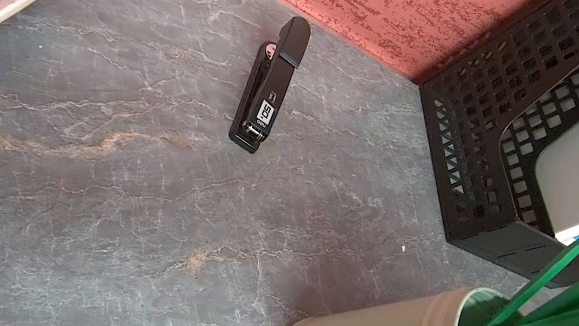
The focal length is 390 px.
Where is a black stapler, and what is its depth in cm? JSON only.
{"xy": [279, 57], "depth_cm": 39.9}
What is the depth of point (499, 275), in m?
0.549
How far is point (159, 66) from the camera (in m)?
0.374
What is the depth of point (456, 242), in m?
0.510
